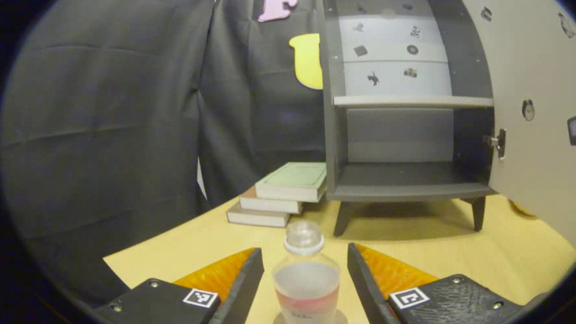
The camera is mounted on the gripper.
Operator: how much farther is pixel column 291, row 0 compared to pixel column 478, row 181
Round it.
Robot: about 48 centimetres
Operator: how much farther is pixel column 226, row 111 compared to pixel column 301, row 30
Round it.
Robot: about 22 centimetres
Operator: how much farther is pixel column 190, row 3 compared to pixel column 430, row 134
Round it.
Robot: about 26 centimetres
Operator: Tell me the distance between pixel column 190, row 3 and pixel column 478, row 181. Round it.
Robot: about 166 centimetres
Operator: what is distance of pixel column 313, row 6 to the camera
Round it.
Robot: about 80 centimetres
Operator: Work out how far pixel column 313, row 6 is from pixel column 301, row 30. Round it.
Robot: about 20 centimetres
